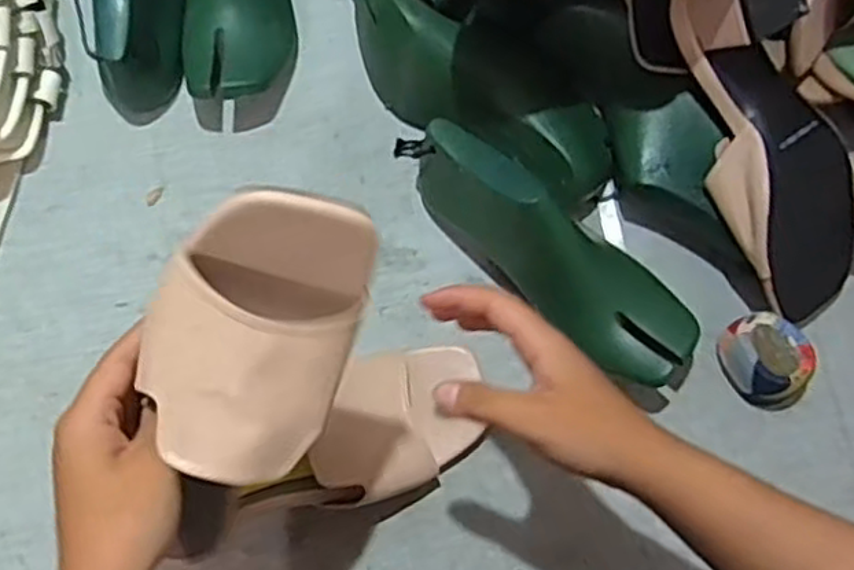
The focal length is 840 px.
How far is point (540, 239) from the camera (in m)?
0.549
